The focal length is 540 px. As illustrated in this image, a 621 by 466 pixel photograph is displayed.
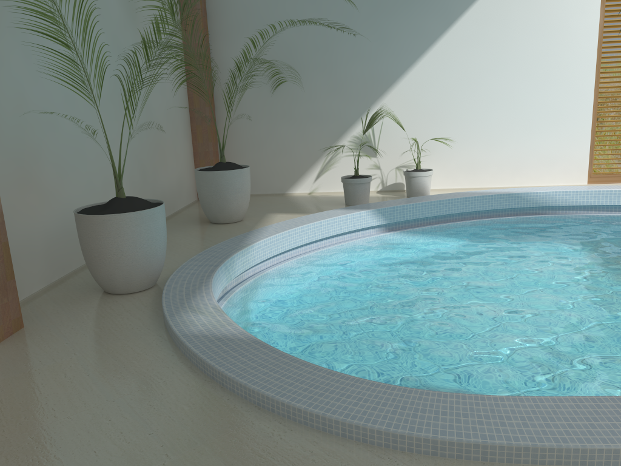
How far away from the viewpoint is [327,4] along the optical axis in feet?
24.8

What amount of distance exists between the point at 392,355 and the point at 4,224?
2.58 metres

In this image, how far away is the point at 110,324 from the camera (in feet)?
11.5

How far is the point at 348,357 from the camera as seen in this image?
347cm

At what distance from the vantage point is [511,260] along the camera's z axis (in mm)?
5322

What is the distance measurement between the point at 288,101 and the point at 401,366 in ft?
17.9

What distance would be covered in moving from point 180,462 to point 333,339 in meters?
1.77

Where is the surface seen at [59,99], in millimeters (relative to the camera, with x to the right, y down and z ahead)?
(-2112, -1124, 4519)

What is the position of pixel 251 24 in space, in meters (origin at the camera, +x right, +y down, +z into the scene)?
(-0.85, -2.99, 7.73)

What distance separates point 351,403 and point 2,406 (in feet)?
5.49

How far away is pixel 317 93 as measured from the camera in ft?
25.8

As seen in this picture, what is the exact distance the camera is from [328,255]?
19.0 ft

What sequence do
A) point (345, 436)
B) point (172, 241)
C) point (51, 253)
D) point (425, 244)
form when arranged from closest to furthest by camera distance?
point (345, 436) < point (51, 253) < point (172, 241) < point (425, 244)

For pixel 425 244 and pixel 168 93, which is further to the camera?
pixel 168 93

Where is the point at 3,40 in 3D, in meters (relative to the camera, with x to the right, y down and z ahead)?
(-2.19, -1.38, 3.85)

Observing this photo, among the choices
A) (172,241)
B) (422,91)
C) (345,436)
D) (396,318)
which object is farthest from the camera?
(422,91)

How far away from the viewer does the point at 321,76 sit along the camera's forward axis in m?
7.80

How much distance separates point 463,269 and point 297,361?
9.37 ft

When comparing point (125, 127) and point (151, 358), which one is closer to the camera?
point (151, 358)

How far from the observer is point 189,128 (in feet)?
25.6

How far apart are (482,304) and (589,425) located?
2.17 metres

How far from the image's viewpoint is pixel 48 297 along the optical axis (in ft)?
13.4

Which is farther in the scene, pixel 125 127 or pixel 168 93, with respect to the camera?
pixel 168 93
